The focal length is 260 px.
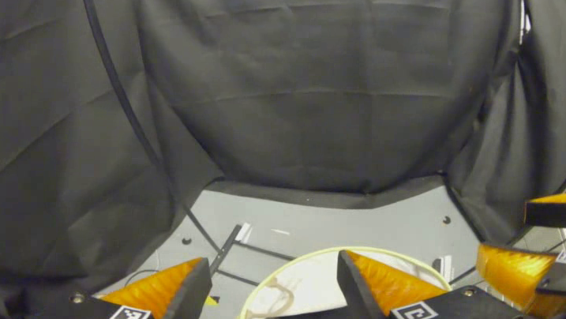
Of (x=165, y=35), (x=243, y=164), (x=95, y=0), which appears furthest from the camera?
(x=243, y=164)

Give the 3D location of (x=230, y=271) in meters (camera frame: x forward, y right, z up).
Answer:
(1.023, -0.229, -0.578)

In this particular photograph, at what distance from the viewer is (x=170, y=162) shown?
118.0 cm

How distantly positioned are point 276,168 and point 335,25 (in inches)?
32.33

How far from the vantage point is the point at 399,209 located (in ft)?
3.728

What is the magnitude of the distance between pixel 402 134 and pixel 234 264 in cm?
100.2

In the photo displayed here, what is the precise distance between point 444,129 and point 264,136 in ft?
2.807

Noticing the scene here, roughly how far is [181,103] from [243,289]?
0.990 m

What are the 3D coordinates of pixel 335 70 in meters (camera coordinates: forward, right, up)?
(0.904, 0.209, 0.384)

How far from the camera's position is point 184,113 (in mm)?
1119

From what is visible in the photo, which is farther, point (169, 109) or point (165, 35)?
point (169, 109)

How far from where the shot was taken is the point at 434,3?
664 millimetres

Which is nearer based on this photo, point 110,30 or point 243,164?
point 110,30

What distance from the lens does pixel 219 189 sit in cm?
144.1

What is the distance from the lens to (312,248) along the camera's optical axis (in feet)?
3.527

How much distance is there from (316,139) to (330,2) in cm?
65.9

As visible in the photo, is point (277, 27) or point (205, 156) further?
point (205, 156)

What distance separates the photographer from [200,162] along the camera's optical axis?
1.367 meters

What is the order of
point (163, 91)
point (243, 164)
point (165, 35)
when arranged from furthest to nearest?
point (243, 164) > point (163, 91) > point (165, 35)

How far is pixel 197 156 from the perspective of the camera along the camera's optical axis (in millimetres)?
1336

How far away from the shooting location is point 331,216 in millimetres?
1203

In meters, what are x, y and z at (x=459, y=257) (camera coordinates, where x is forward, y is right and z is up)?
(0.803, 0.752, -0.497)

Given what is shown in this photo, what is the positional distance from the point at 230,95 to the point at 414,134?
84.0 cm
